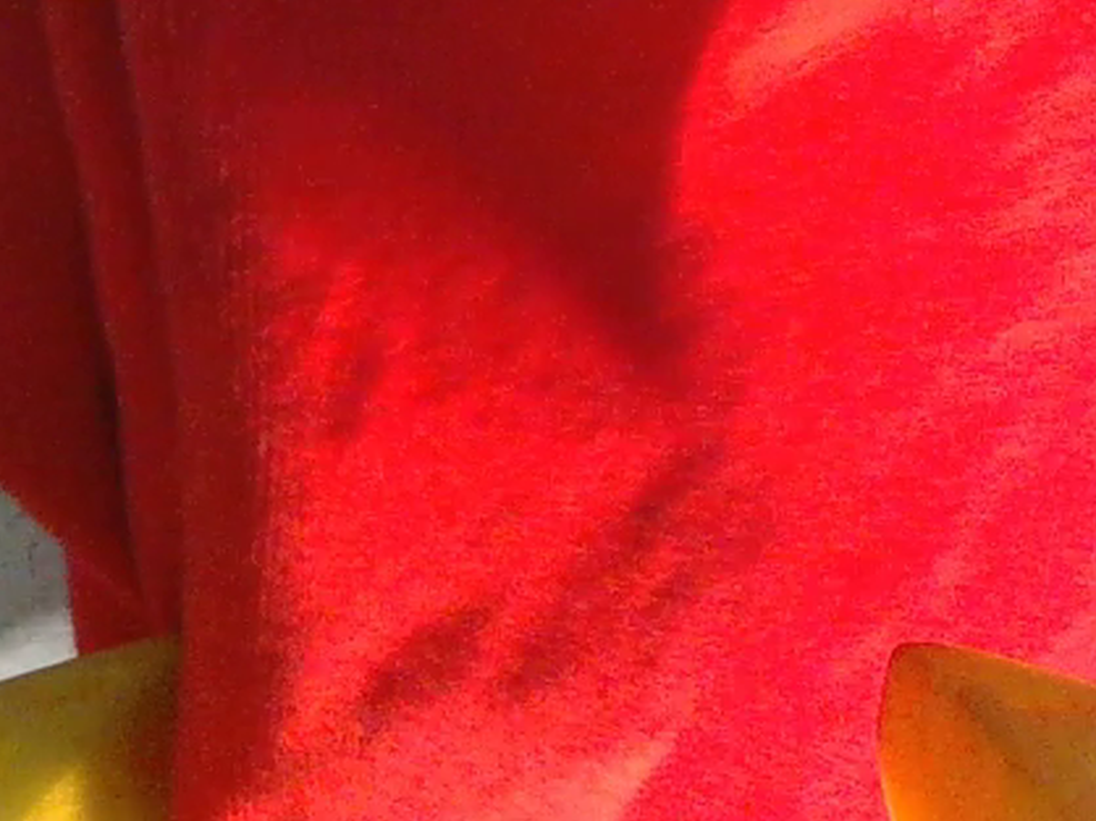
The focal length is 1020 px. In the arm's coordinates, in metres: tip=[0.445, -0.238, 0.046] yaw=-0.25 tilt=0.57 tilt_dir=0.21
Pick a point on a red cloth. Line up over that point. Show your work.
Red cloth: pixel (578, 219)
Going straight down, the gripper lands at: (475, 619)
Gap right in the image ≈ 0.015 m
Gap up in the image ≈ 0.041 m
Image right, in the arm's axes = (cos(yaw), sin(yaw)) = (cos(-0.25), sin(-0.25)) = (0.969, -0.247)
Image up, in the arm's axes = (-sin(yaw), cos(yaw)) = (0.247, 0.969)
Move = gap right × image right + gap up × image up = 0.015 × (0.969, -0.247) + 0.041 × (0.247, 0.969) = (0.025, 0.036) m
Goal = tip + move = (0.445, -0.238) + (0.025, 0.036) = (0.470, -0.202) m
Distance to move = √(0.025² + 0.036²) = 0.044 m
Lined up to begin with (within 0.02 m)? 0.044 ≥ 0.02, so no
